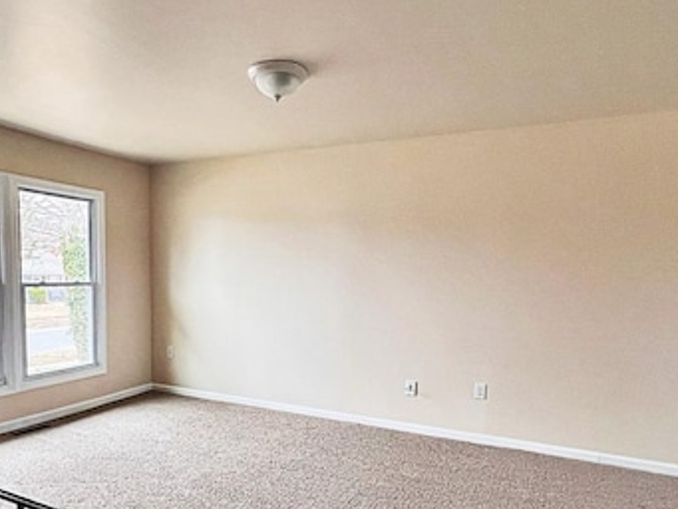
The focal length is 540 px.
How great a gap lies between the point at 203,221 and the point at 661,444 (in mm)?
4038

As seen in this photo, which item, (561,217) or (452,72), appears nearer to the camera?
(452,72)

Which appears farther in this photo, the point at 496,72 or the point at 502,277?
the point at 502,277

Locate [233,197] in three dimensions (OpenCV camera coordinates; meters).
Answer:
(-1.00, -0.49, 5.06)

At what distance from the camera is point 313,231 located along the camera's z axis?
15.6 ft

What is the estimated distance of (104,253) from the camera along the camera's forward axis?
4.83 m

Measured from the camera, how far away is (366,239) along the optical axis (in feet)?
15.0

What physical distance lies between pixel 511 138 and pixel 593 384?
1.81m

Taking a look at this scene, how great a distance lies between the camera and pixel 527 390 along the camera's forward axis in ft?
13.2

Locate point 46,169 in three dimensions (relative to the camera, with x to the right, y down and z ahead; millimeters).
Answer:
(-2385, -668, 4282)

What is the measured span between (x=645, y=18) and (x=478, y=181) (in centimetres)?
180

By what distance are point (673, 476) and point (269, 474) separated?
2.60 metres

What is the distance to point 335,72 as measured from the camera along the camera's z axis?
3.03 meters

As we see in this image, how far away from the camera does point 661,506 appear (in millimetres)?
3107

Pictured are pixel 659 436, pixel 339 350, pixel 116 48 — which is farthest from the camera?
pixel 339 350

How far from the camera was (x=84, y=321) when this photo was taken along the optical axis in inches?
185

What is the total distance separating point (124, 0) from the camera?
2.20 metres

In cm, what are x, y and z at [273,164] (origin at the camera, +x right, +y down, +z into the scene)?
(-61, -77, 494)

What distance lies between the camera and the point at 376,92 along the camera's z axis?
11.0ft

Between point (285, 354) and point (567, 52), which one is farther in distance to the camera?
point (285, 354)

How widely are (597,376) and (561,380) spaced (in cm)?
22

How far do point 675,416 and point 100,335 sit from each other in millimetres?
4540

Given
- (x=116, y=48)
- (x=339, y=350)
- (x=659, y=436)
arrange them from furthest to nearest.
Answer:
(x=339, y=350)
(x=659, y=436)
(x=116, y=48)
